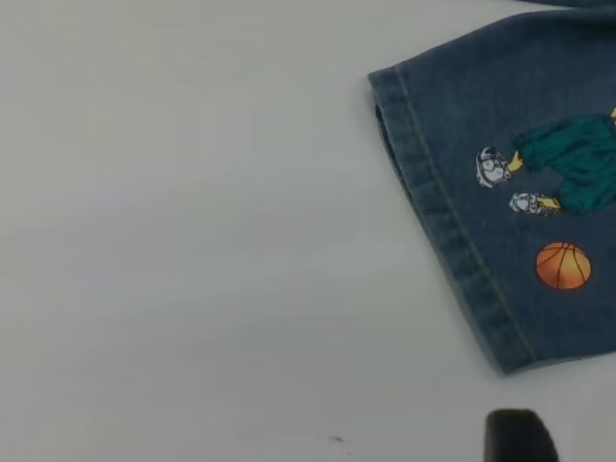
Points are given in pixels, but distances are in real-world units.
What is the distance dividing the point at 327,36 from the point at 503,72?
0.335 ft

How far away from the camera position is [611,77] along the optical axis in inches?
17.75

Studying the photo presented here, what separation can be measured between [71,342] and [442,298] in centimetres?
17.3

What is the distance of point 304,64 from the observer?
485 millimetres

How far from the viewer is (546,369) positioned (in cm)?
36.7

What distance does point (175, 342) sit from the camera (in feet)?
1.316

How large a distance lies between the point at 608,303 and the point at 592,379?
0.038m

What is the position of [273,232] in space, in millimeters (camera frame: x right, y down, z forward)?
(-17, 1, 427)

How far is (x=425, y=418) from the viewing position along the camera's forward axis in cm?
36.3

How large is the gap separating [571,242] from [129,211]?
219 millimetres

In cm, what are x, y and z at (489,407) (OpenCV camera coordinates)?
(7.7, 7.5, 36.2)

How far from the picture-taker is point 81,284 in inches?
16.79

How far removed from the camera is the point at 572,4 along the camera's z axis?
482 mm

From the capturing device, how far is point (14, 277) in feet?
1.424

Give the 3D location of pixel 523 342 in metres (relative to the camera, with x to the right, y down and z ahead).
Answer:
(0.095, 0.049, 0.375)

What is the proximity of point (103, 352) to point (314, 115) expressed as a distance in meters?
0.164

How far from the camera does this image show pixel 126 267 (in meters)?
0.428

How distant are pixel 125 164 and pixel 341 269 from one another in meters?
0.134
